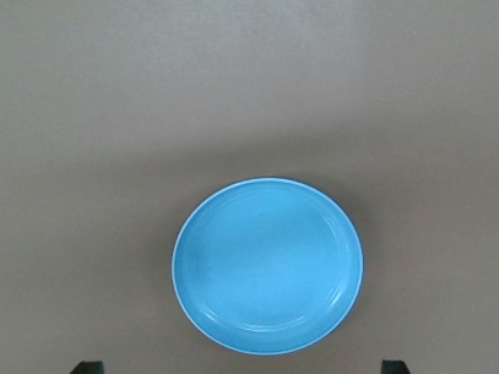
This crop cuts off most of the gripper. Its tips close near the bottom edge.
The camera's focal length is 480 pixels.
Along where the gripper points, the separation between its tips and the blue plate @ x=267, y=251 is 14 inches.
